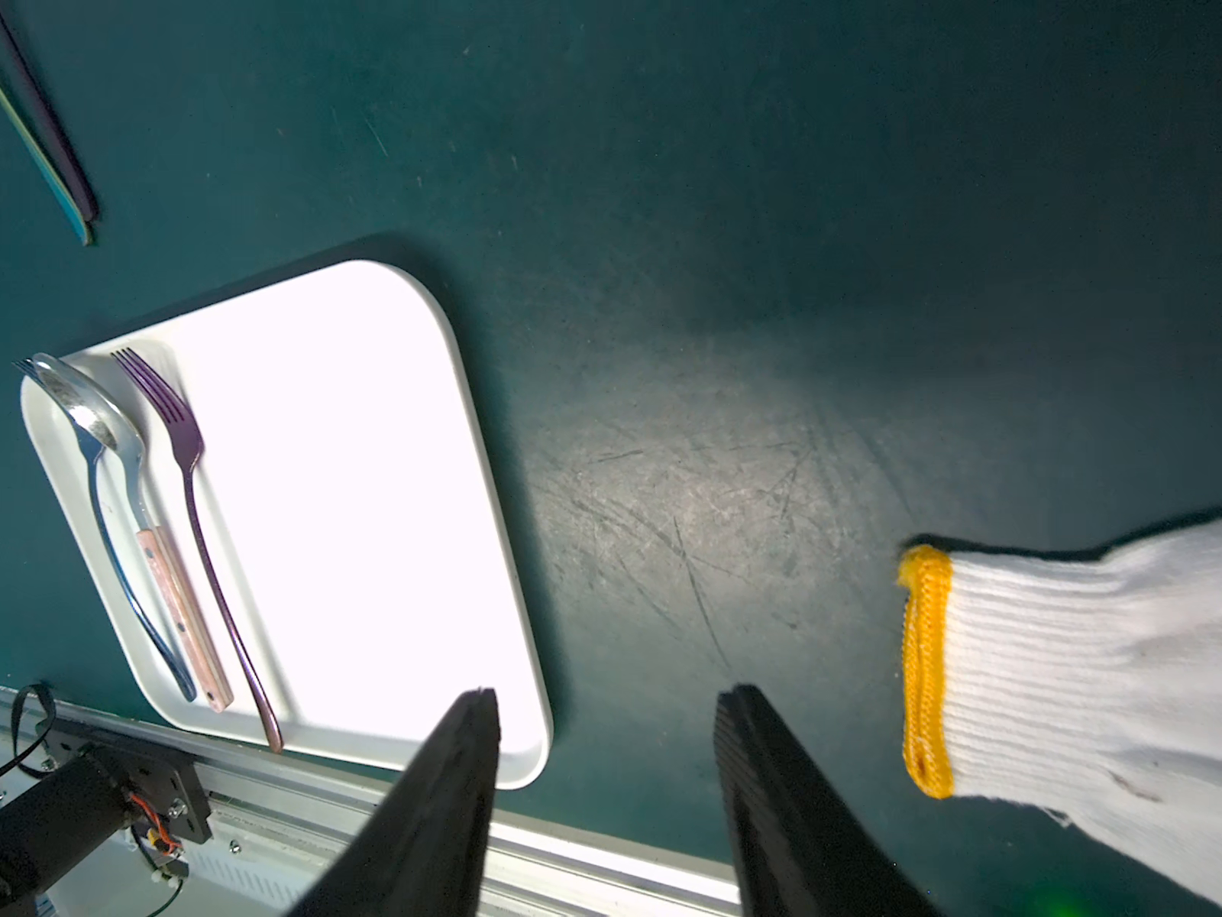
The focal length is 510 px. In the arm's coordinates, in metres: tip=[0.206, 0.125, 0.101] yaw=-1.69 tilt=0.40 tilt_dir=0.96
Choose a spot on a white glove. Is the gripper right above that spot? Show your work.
White glove: pixel (1133, 674)
Where the gripper would land: (706, 529)
Offset right in the image ~ 0.119 m
Offset up in the image ~ -0.018 m
Image right, in the arm's axes = (cos(yaw), sin(yaw)) = (cos(-1.69), sin(-1.69)) = (-0.119, -0.993)
Image up, in the arm's axes = (-sin(yaw), cos(yaw)) = (0.993, -0.119)
Move = offset right * image right + offset up * image up = 0.119 * (-0.119, -0.993) + (-0.018) * (0.993, -0.119) = (-0.032, -0.116) m
Goal = tip + move = (0.206, 0.125) + (-0.032, -0.116) = (0.174, 0.009) m
Distance to move = sqrt((-0.032)**2 + (-0.116)**2) = 0.120 m
Lined up (within 0.02 m)? 0.120 >= 0.02, so no
